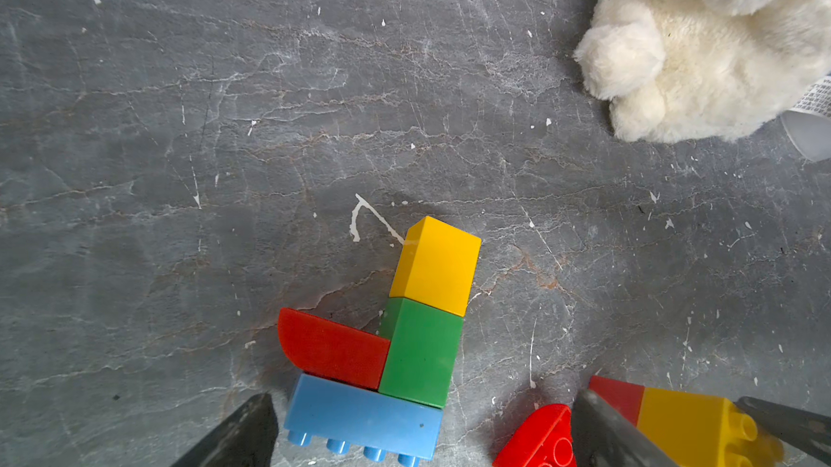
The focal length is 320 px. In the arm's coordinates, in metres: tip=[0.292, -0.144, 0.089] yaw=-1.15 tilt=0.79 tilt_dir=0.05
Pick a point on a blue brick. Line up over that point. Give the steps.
Blue brick: pixel (362, 419)
Spot straight below the gripper: (386, 387)
Gap right in the picture ≈ -0.009 m
Gap up in the picture ≈ -0.011 m
Picture right, in the arm's axes = (cos(yaw), sin(yaw)) = (cos(-1.15), sin(-1.15)) = (0.408, -0.913)
Picture up, in the arm's axes = (-sin(yaw), cos(yaw)) = (0.913, 0.408)
Move = gap right × picture right + gap up × picture up = -0.009 × (0.408, -0.913) + (-0.011) × (0.913, 0.408) = (-0.014, 0.004) m
New position = tip + move = (0.292, -0.144) + (-0.014, 0.004) = (0.278, -0.140) m
Length of the move = √((-0.014)² + 0.004²) = 0.015 m
Lined up before the move (within 0.02 m)? 0.015 < 0.02, so yes
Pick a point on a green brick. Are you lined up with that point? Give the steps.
Green brick: pixel (418, 371)
Spot straight below the gripper: (386, 387)
Gap right in the picture ≈ 0.015 m
Gap up in the picture ≈ 0.006 m
Picture right, in the arm's axes = (cos(yaw), sin(yaw)) = (cos(-1.15), sin(-1.15)) = (0.408, -0.913)
Picture up, in the arm's axes = (-sin(yaw), cos(yaw)) = (0.913, 0.408)
Move = gap right × picture right + gap up × picture up = 0.015 × (0.408, -0.913) + 0.006 × (0.913, 0.408) = (0.012, -0.011) m
New position = tip + move = (0.292, -0.144) + (0.012, -0.011) = (0.304, -0.155) m
Length of the move = √(0.012² + (-0.011)²) = 0.016 m
Lined up (within 0.02 m)? 0.016 < 0.02, so yes
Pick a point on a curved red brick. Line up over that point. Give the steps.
Curved red brick: pixel (332, 349)
Spot straight below the gripper: (386, 387)
Gap right in the picture ≈ -0.023 m
Gap up in the picture ≈ 0.015 m
Picture right, in the arm's axes = (cos(yaw), sin(yaw)) = (cos(-1.15), sin(-1.15)) = (0.408, -0.913)
Picture up, in the arm's axes = (-sin(yaw), cos(yaw)) = (0.913, 0.408)
Move = gap right × picture right + gap up × picture up = -0.023 × (0.408, -0.913) + 0.015 × (0.913, 0.408) = (0.004, 0.027) m
New position = tip + move = (0.292, -0.144) + (0.004, 0.027) = (0.296, -0.117) m
Length of the move = √(0.004² + 0.027²) = 0.027 m
Lined up before the move (within 0.02 m)? 0.027 ≥ 0.02, so no
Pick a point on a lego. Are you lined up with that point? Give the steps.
Lego: pixel (411, 338)
Spot straight below the gripper: (386, 387)
Gap right in the picture ≈ 0.010 m
Gap up in the picture ≈ 0.018 m
Picture right, in the arm's axes = (cos(yaw), sin(yaw)) = (cos(-1.15), sin(-1.15)) = (0.408, -0.913)
Picture up, in the arm's axes = (-sin(yaw), cos(yaw)) = (0.913, 0.408)
Move = gap right × picture right + gap up × picture up = 0.010 × (0.408, -0.913) + 0.018 × (0.913, 0.408) = (0.021, -0.002) m
New position = tip + move = (0.292, -0.144) + (0.021, -0.002) = (0.313, -0.146) m
Length of the move = √(0.021² + (-0.002)²) = 0.021 m
Lined up (within 0.02 m)? 0.021 ≥ 0.02, so no
